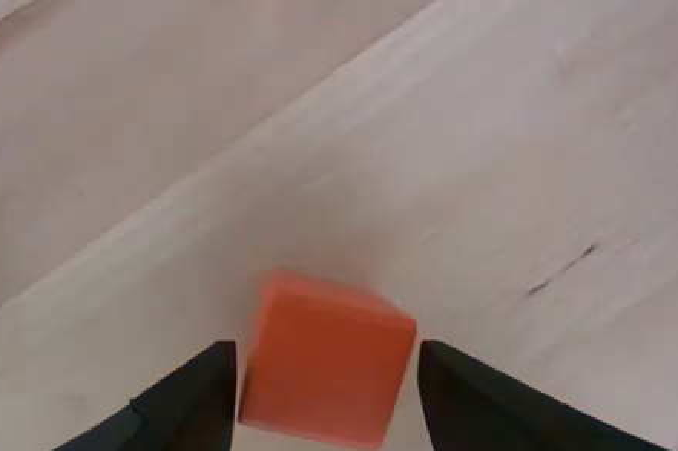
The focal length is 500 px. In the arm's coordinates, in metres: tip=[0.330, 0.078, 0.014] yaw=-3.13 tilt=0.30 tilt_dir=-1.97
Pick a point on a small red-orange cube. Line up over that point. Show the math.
Small red-orange cube: pixel (329, 361)
Where the gripper would land: (322, 367)
Error right in the image ≈ 0.000 m
Error up in the image ≈ 0.002 m
Image right, in the arm's axes = (cos(yaw), sin(yaw)) = (cos(-3.13), sin(-3.13)) = (-1.000, -0.012)
Image up, in the arm's axes = (-sin(yaw), cos(yaw)) = (0.012, -1.000)
Move = error right · image right + error up · image up = 0.000 · (-1.000, -0.012) + 0.002 · (0.012, -1.000) = (0.000, -0.002) m
Goal = tip + move = (0.330, 0.078) + (0.000, -0.002) = (0.330, 0.076) m
Length of the move = √(0.000² + (-0.002)²) = 0.002 m
Lined up already (within 0.02 m)? 0.002 < 0.02, so yes
